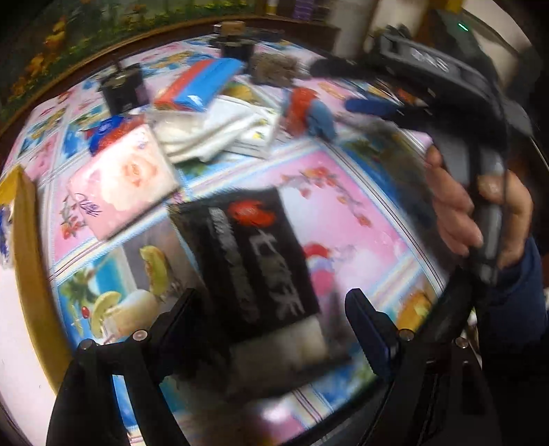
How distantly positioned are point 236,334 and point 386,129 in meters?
0.296

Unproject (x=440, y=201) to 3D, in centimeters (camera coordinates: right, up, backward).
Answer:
(13.0, 1.8, -12.9)

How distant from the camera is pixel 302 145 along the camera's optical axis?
0.653 feet

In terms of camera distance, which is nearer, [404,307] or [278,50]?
[404,307]

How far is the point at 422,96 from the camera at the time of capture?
4.35 inches

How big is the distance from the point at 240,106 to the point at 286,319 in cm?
16.1

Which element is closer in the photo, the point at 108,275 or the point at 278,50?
the point at 108,275

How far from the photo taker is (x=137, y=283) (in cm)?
11.8

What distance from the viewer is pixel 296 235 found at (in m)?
0.151

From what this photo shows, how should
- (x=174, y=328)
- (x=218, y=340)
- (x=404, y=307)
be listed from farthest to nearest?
(x=404, y=307) → (x=218, y=340) → (x=174, y=328)

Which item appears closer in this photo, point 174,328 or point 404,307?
point 174,328

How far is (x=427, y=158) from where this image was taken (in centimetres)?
13.1

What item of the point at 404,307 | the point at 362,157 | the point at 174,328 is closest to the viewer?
the point at 174,328

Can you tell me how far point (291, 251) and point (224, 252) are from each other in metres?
0.044

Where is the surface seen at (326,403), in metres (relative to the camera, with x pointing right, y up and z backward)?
(0.033, -0.113, -0.096)

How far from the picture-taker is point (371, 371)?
0.108 metres

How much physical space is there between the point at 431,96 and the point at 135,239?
24.5 centimetres

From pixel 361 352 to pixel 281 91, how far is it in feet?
1.000

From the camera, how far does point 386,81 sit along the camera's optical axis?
10.9cm

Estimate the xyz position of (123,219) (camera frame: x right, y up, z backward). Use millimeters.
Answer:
(-107, 3, -123)

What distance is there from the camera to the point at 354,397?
0.098 meters

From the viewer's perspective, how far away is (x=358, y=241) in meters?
0.155

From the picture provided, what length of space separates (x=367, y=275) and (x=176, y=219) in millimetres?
144
